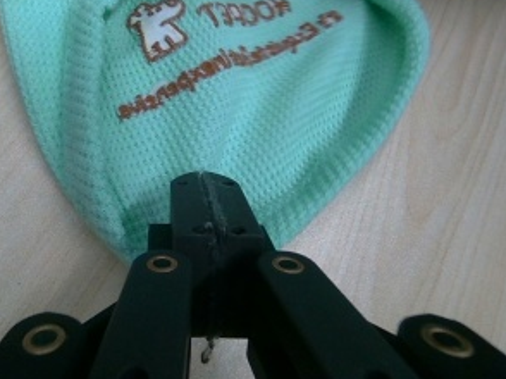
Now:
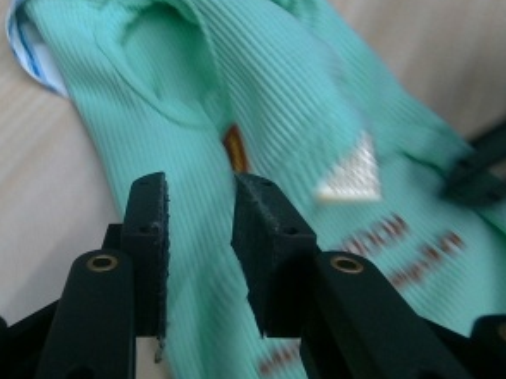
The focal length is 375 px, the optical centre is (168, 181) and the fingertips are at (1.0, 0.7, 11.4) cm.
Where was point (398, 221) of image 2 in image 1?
[281, 1]
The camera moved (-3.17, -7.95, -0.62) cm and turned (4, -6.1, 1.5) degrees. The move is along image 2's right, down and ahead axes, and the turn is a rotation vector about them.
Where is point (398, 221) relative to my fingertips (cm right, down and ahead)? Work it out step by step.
Same point in image 1: (281, 1)
Lens distortion: small
Without the rotation = (281, 1) rotated by (-4, 6.1, -1.5) degrees = (317, 23)
Parallax in y = 23 − 221 = -198 px
Pixels from centre = 23 − 181 = -158 px
Depth = (focal length × move down − pixels from centre × move ahead) ÷ parallax = (375 × (-7.95) − (-158) × (-0.62)) ÷ (-198) = (-2981.25 − 97.96) ÷ (-198) = -3079.21 ÷ (-198) = 15.6 cm
Right of the camera = (x − centre x) × depth ÷ focal length = (398 − 168) × 15.6 ÷ 375 = 9.6 cm
Down from the camera = (y − centre y) × depth ÷ focal length = (221 − 181) × 15.6 ÷ 375 = 1.7 cm
From the fingertips = (right, down, depth) − fingertips = (9.6, 1.7, 15.6) − (1.0, 0.7, 11.4) = (8.6, 1.0, 4.2) cm
Would the fingertips close on that exact spot? no
